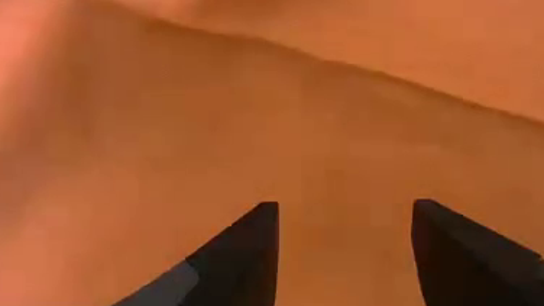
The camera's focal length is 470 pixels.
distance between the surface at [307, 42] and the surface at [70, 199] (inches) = 3.2
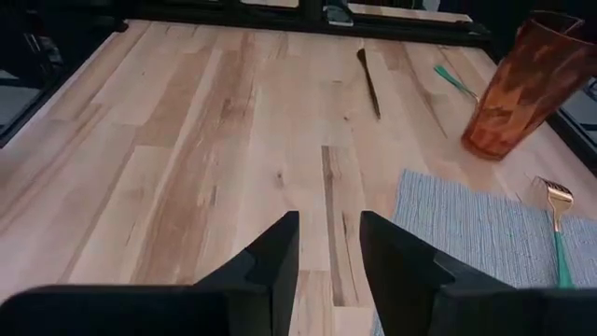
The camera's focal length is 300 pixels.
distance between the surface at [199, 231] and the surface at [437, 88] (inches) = 17.3
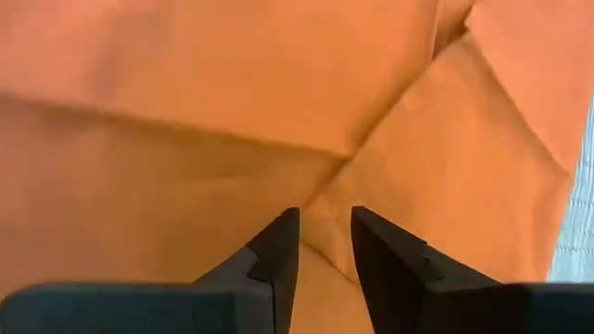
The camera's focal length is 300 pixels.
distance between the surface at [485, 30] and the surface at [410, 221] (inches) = 4.3
